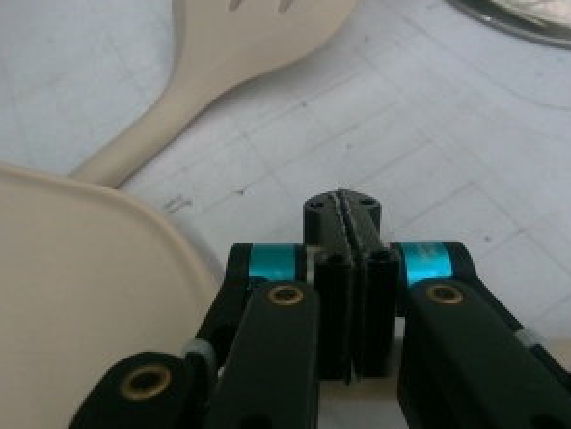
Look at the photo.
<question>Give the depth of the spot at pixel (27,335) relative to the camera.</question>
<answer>roughly 9.7 cm</answer>
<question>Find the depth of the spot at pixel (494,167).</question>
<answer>roughly 12.5 cm</answer>
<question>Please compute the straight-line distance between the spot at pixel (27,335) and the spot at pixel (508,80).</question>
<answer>roughly 16.0 cm</answer>
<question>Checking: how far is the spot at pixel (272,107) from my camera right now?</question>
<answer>roughly 15.1 cm</answer>
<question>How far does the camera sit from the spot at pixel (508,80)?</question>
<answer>roughly 14.1 cm</answer>
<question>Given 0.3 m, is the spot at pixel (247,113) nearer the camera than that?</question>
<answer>yes</answer>
